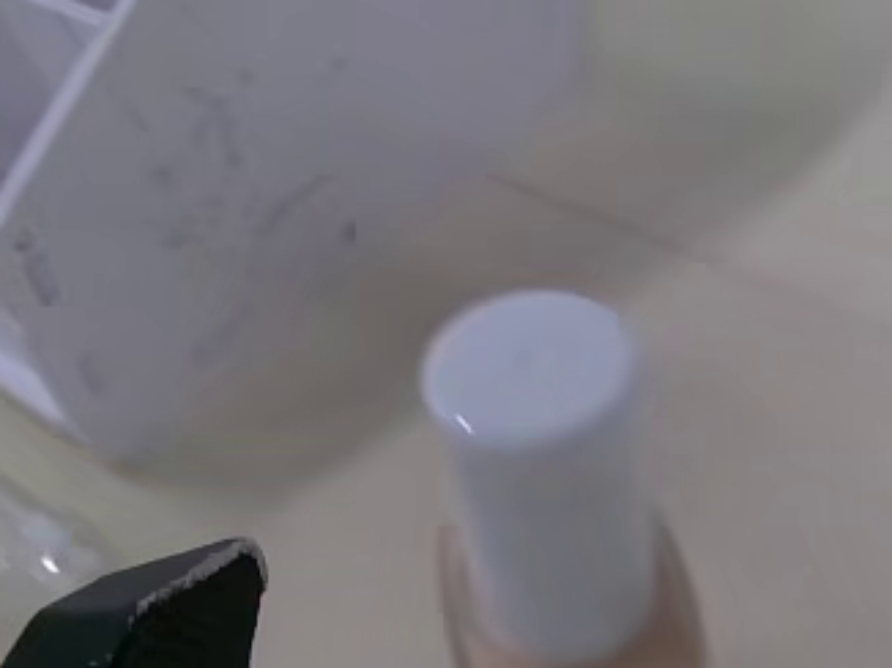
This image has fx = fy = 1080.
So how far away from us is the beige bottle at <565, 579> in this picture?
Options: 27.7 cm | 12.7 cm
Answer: 12.7 cm
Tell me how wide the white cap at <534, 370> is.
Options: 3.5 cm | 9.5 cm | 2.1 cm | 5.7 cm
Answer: 2.1 cm
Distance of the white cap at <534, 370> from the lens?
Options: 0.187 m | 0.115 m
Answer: 0.115 m
